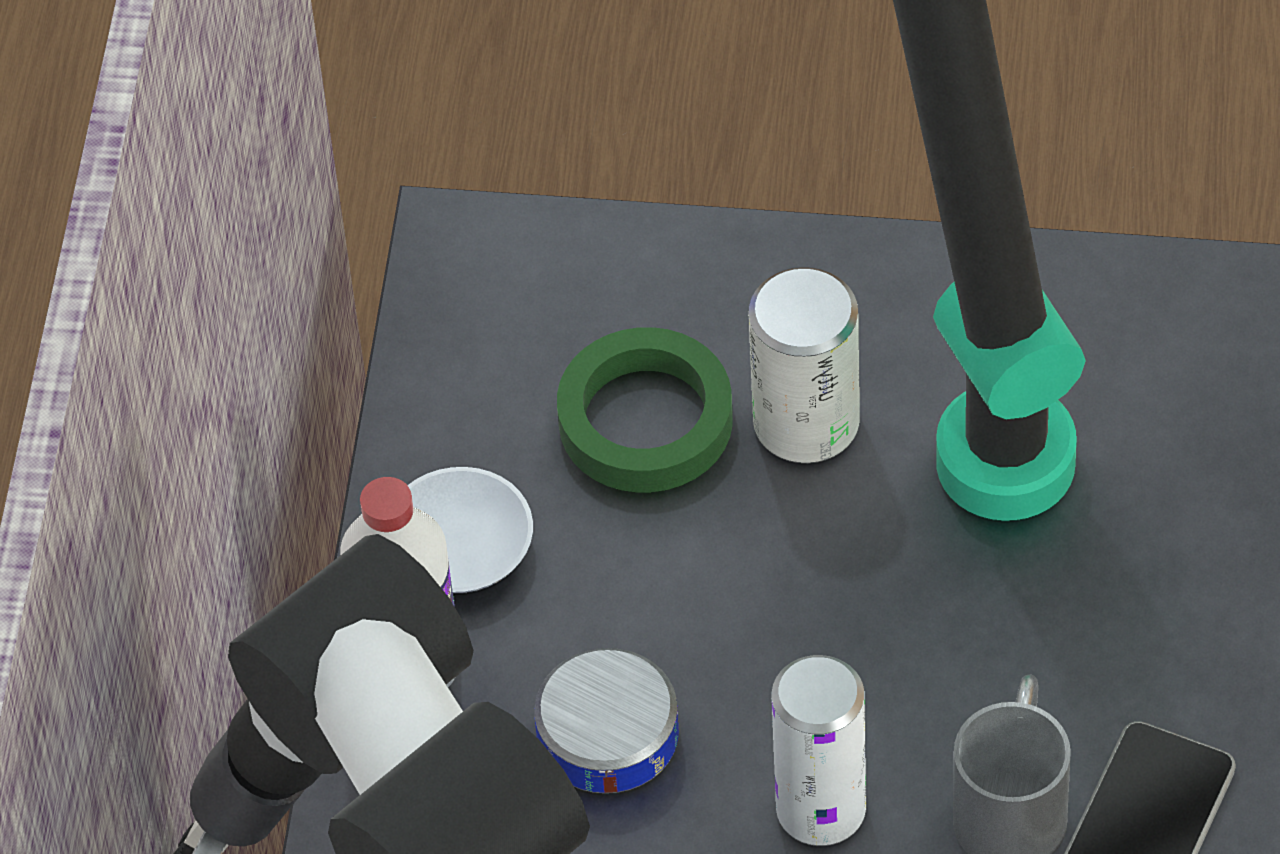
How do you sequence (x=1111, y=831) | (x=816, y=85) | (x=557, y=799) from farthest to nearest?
(x=816, y=85), (x=1111, y=831), (x=557, y=799)

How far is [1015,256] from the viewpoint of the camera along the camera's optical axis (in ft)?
10.014

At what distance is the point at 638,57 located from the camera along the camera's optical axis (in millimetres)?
4463

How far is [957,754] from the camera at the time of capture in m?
3.066

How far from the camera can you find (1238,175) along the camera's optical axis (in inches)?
171.89

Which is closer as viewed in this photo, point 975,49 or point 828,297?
point 975,49

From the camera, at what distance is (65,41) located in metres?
4.499

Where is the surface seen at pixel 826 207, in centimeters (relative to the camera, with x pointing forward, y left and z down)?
(436.5, -15.3, -18.1)

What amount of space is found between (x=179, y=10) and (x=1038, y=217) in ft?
5.212

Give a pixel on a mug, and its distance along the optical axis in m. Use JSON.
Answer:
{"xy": [1011, 778], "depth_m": 3.142}

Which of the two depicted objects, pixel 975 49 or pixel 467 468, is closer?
pixel 975 49

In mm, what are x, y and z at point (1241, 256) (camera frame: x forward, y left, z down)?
(3358, -381, -108)

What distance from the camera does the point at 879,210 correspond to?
171.69 inches

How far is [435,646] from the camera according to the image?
2755 mm

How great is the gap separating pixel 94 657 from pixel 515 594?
51.5cm

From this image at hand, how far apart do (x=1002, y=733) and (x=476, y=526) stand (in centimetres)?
36.8

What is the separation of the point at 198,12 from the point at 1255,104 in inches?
65.51

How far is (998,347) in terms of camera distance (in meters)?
3.126
